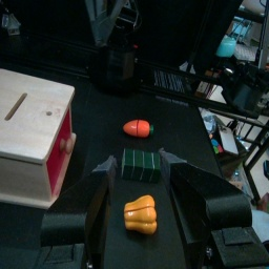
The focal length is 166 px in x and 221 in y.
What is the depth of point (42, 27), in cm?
63.4
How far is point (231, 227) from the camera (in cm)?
7.2
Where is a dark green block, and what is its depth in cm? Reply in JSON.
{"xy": [140, 164], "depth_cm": 33.9}
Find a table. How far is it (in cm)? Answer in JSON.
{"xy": [95, 105], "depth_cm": 47.2}
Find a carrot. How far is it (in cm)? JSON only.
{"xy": [138, 128], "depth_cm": 41.7}
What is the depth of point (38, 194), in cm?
27.3
